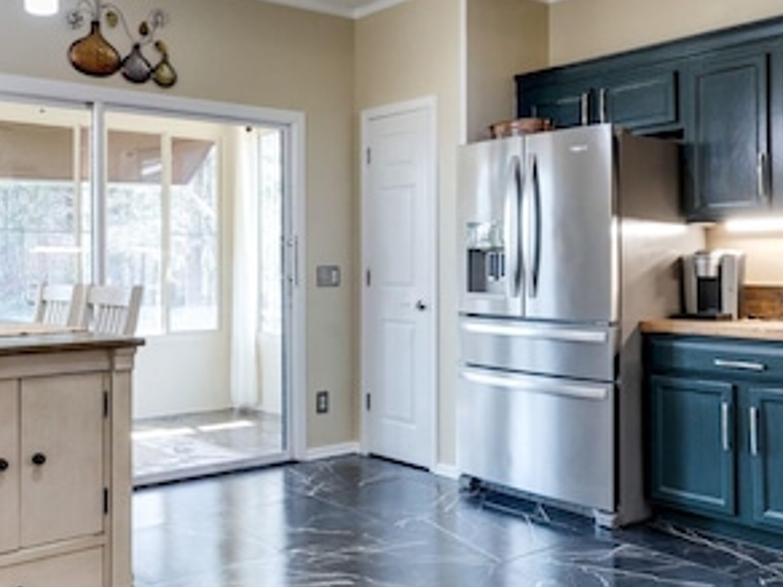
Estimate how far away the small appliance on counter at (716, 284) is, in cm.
411.3
